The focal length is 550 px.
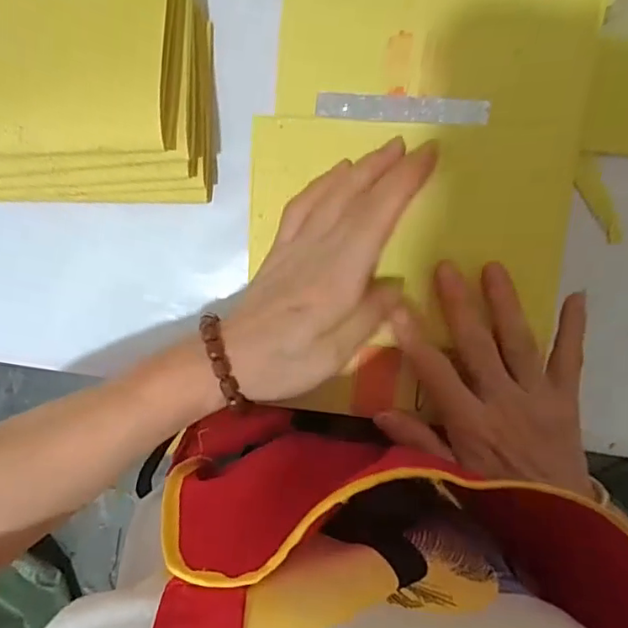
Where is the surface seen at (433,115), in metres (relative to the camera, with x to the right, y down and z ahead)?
(0.062, -0.103, 0.295)

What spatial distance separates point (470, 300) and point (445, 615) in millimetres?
166

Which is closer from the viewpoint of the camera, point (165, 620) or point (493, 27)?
point (165, 620)

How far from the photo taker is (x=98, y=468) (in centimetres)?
27.8

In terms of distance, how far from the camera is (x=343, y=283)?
9.75 inches

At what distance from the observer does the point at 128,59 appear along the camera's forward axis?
1.005ft

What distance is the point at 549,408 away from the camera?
11.43 inches

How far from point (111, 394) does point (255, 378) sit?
0.245 feet

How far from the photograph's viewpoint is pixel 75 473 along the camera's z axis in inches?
10.89

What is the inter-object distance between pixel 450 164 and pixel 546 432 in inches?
5.84

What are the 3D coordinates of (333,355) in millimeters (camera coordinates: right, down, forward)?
(9, 19, 255)

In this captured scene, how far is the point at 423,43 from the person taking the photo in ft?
0.960

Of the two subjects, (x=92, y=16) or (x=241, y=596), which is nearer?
(x=241, y=596)

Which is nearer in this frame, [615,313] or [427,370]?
[427,370]

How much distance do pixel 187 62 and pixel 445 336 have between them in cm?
23.0

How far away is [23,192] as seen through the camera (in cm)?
36.7

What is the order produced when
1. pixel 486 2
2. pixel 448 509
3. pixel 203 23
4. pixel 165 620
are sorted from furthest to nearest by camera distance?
1. pixel 203 23
2. pixel 486 2
3. pixel 448 509
4. pixel 165 620

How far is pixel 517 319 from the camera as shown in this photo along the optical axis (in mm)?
288

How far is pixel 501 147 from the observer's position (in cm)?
29.4

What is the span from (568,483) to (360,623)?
0.561 feet

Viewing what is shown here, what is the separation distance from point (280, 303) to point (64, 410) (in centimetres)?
12.4

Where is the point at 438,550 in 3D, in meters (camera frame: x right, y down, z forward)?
(0.045, 0.086, 0.199)

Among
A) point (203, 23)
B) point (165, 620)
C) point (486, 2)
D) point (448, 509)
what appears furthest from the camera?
point (203, 23)
